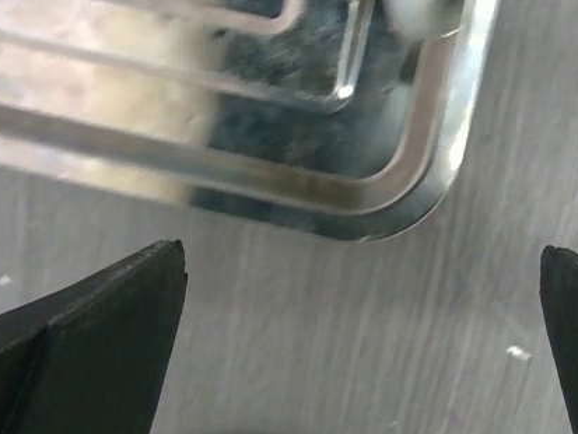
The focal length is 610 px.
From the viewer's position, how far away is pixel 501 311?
0.210m

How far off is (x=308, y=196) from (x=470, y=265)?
6.2cm

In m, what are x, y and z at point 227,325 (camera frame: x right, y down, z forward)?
(-0.022, 0.040, 0.232)

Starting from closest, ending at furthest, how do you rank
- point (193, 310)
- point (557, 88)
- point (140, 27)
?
point (557, 88) < point (140, 27) < point (193, 310)

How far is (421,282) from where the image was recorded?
213 millimetres

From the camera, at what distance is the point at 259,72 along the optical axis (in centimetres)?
20.6

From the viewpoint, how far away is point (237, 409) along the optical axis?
0.239 metres

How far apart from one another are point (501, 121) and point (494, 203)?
0.093 feet

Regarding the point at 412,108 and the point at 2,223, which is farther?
the point at 2,223

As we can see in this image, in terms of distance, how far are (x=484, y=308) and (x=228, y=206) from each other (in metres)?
0.097

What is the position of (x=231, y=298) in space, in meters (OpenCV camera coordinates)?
(-0.020, 0.030, 0.229)

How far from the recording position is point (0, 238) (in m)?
0.242

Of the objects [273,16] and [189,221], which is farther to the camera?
[189,221]

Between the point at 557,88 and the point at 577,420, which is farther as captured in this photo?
the point at 557,88

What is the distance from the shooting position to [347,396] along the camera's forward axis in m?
0.229

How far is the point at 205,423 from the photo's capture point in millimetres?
243

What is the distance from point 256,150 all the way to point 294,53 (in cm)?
3.6

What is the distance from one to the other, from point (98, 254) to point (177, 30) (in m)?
0.087

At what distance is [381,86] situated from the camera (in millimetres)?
198

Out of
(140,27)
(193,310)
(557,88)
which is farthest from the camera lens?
(193,310)

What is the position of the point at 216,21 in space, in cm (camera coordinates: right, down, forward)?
(-2.4, -6.6, 20.6)

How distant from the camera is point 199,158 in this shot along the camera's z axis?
215 millimetres

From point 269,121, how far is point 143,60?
0.159ft
